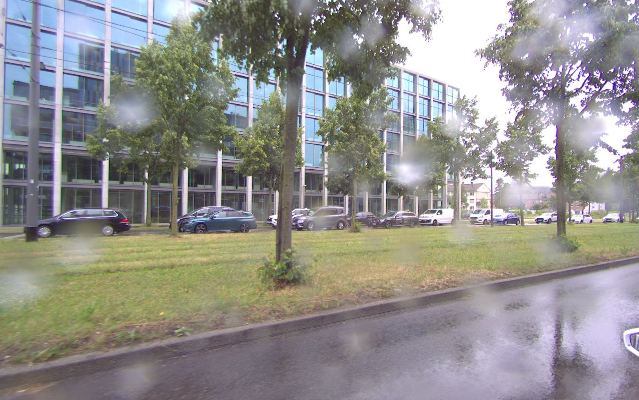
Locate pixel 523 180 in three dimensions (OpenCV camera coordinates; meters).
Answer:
(19.21, -2.00, 31.21)

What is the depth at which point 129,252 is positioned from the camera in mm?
9639

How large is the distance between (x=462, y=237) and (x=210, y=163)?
104 ft

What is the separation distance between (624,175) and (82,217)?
62597 mm

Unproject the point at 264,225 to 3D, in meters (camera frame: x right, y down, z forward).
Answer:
(-4.97, 1.90, 28.34)

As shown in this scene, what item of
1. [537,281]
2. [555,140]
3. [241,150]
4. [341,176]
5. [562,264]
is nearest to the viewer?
[537,281]

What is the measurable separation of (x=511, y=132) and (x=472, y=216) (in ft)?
45.4

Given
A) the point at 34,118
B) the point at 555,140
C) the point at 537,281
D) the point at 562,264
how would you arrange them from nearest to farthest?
the point at 537,281
the point at 562,264
the point at 555,140
the point at 34,118

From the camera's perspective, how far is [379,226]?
2294cm

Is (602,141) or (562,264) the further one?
(602,141)

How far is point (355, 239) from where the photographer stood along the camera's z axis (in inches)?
546

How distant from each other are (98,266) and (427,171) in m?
36.6

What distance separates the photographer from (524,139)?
30.6 m

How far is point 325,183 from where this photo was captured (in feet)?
124

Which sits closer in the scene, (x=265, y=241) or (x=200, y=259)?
(x=200, y=259)

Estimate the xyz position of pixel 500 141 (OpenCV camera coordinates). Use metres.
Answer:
(17.17, -5.65, 31.55)

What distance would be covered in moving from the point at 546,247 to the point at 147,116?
1533 centimetres

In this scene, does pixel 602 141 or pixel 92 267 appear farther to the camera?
pixel 602 141

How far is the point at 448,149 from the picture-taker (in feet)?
84.6

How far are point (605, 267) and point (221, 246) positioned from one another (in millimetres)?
11159

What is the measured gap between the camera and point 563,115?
1042 centimetres

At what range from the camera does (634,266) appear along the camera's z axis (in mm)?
9069

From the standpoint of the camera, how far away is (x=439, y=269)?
23.0 feet
